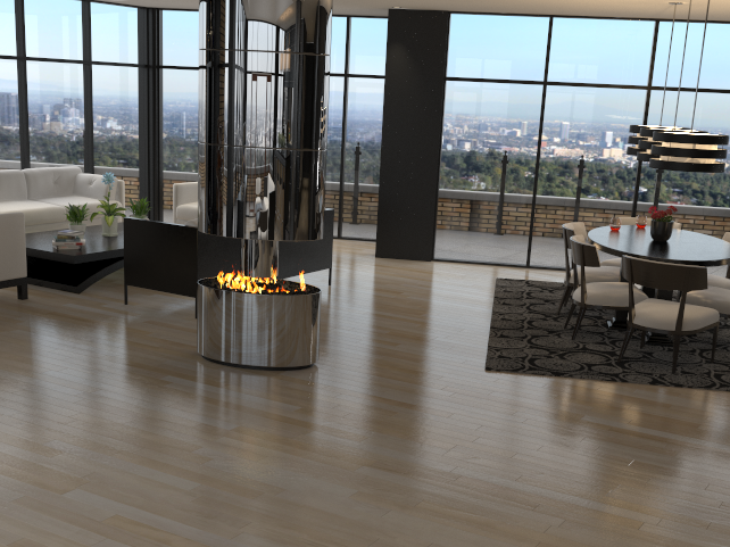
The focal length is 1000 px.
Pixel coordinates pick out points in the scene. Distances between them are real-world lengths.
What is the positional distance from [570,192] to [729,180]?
1.69 m

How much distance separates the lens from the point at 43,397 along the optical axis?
5.98m

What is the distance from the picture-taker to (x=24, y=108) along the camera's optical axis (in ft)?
37.5

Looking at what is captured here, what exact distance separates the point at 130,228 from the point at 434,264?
4102 millimetres

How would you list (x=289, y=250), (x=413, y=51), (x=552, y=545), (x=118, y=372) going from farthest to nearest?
1. (x=413, y=51)
2. (x=289, y=250)
3. (x=118, y=372)
4. (x=552, y=545)

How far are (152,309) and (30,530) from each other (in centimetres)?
438

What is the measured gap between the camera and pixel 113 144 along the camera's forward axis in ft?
41.7

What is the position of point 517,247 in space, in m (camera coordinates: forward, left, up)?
(11.56, -1.74, 0.29)

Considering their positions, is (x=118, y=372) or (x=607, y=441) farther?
(x=118, y=372)

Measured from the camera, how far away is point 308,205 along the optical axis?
21.8ft

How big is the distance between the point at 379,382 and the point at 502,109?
5509 mm

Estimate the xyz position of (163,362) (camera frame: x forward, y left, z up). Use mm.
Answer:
(6885, 1394, -614)

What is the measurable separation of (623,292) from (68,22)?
7394 millimetres

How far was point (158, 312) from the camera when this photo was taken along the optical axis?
840 cm

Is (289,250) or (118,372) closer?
(118,372)

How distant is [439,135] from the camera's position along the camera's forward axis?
1139 cm

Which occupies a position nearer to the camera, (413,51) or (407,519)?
(407,519)

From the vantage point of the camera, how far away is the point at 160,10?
12993 mm

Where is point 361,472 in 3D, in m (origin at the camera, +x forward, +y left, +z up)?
(5.04, 0.02, -1.01)

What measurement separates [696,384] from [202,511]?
12.9 ft

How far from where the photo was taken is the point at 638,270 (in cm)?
726

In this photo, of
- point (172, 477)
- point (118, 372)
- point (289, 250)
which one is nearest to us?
point (172, 477)

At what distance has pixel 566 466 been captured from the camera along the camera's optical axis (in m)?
5.27
